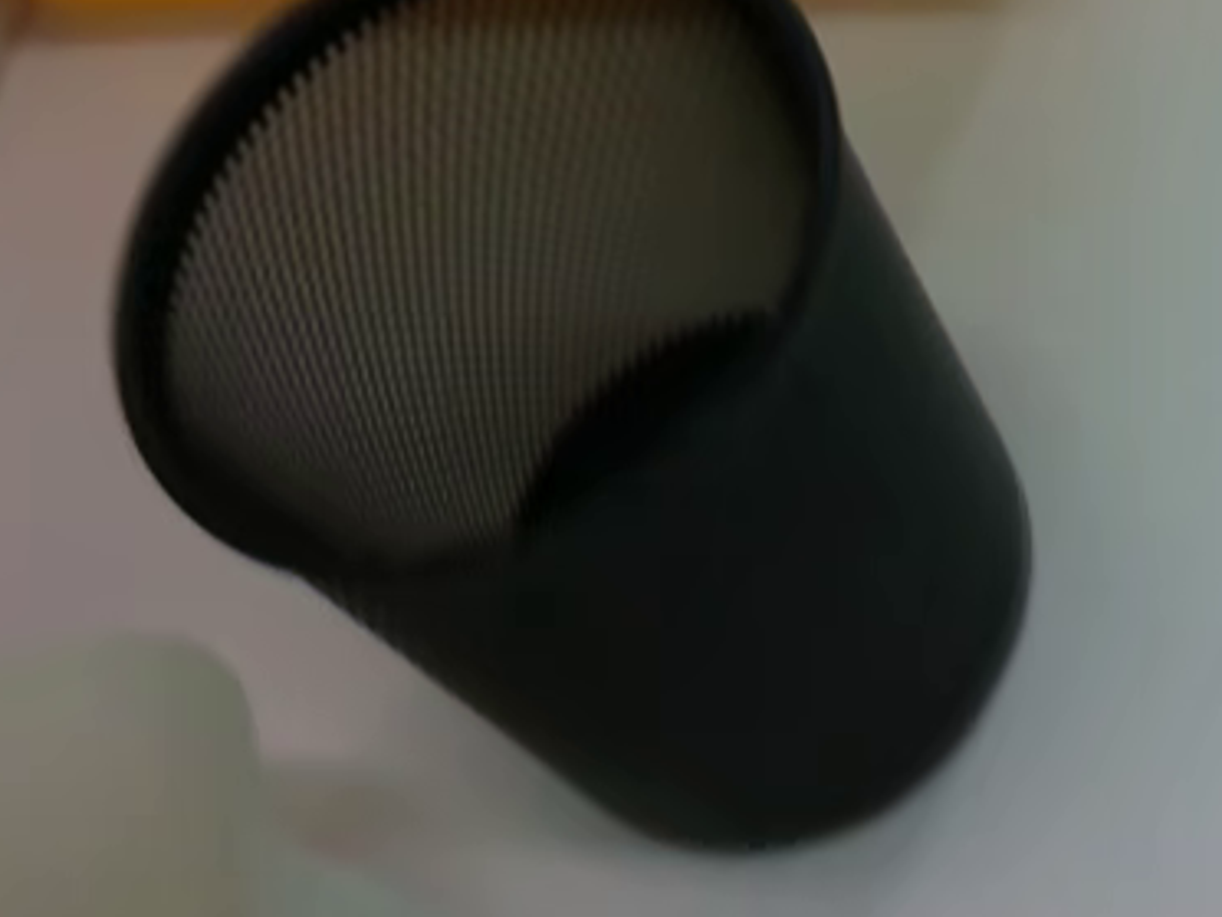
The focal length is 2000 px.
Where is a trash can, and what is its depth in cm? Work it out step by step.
Pixel: (530, 333)
Opposite edges: (230, 73), (1019, 619)
Span in pixels = √((1019 − 230)² + (619 − 73)²) = 959 px
Actual span ≈ 12.8 cm
Depth = focal length × actual span ÷ span in pixels = 2000 × 12.8 ÷ 959 = 26.7 cm
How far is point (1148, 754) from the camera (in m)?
0.266
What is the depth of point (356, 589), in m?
0.197
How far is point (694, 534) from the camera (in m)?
0.202
